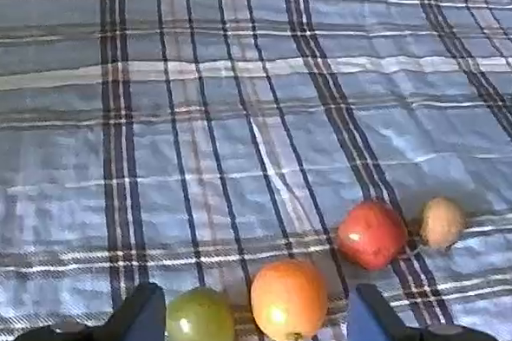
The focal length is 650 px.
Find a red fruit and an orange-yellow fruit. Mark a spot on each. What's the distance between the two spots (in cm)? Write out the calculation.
Red fruit: pixel (371, 234), depth ≈ 27.6 cm
Orange-yellow fruit: pixel (285, 293), depth ≈ 24.9 cm
Gap in the image plane ≈ 4.3 cm
Depth gap = 27.6 − 24.9 = 2.7 cm
Total distance = √(gap in the image plane² + depth gap²) = √(4.3² + 2.7²) = 5.1 cm
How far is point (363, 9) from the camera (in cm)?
45.9
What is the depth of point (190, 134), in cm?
35.1
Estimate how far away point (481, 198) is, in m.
0.33
